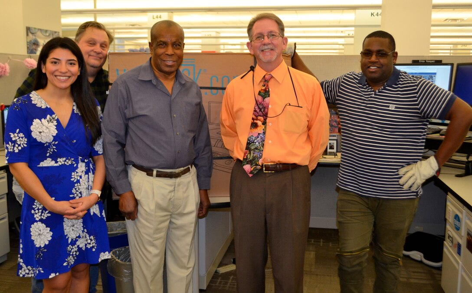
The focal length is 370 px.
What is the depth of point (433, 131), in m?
3.10
